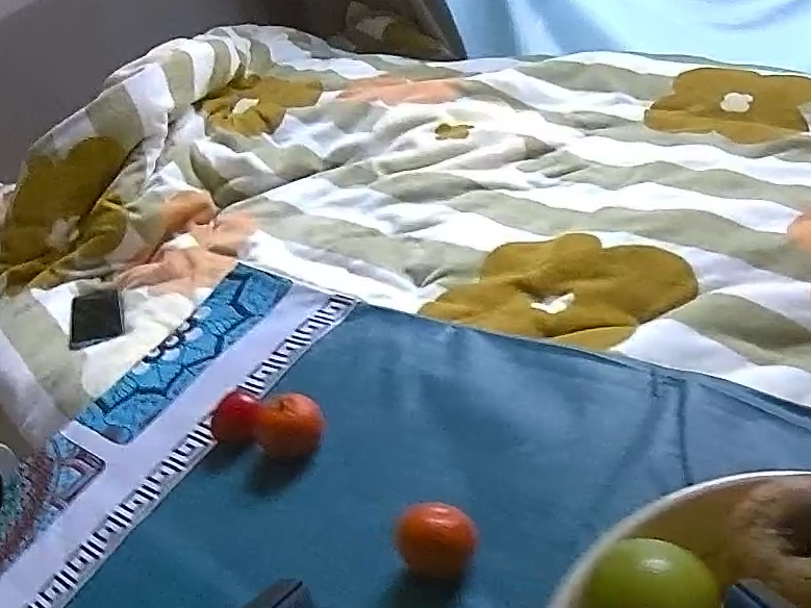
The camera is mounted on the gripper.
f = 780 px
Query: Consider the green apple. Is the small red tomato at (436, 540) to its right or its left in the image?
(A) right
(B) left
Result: (B) left
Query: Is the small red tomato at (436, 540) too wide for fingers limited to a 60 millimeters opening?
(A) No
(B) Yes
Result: (A) No
